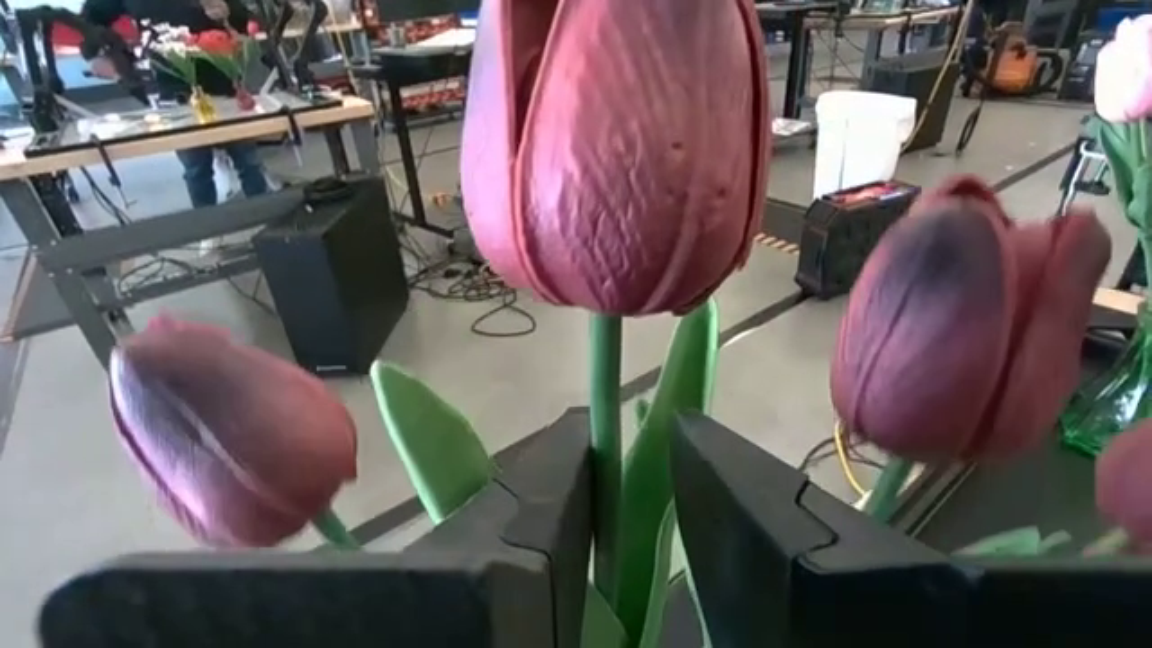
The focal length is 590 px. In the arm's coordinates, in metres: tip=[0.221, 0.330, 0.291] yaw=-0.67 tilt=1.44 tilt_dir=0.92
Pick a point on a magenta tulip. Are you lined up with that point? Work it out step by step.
Magenta tulip: pixel (616, 144)
Going straight down, the gripper lands at: (635, 430)
Offset right in the image ~ 0.000 m
Offset up in the image ~ -0.008 m, after correcting for the viewing angle (in raw pixels, the point is above the landing spot)
Image right, in the arm's axes = (cos(yaw), sin(yaw)) = (cos(-0.67), sin(-0.67)) = (0.784, -0.621)
Image up, in the arm's axes = (-sin(yaw), cos(yaw)) = (0.621, 0.784)
Move = offset right * image right + offset up * image up = 0.000 * (0.784, -0.621) + (-0.008) * (0.621, 0.784) = (-0.005, -0.006) m
Target = tip + move = (0.221, 0.330) + (-0.005, -0.006) = (0.216, 0.324) m
Length of the move = sqrt((-0.005)**2 + (-0.006)**2) = 0.008 m
Lined up (within 0.02 m)? 0.008 < 0.02, so yes
